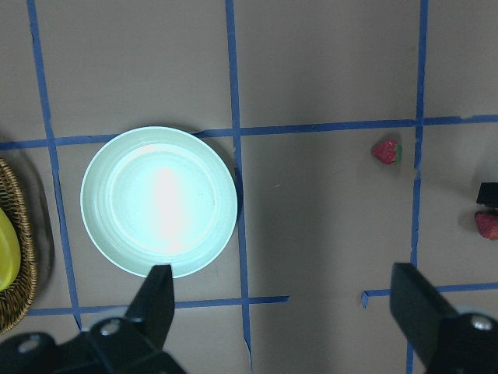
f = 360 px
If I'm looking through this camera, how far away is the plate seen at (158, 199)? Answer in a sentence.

The camera is 18.8 inches from the plate seen at (158, 199).

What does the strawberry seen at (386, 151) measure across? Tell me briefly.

Probably around 1.3 inches.

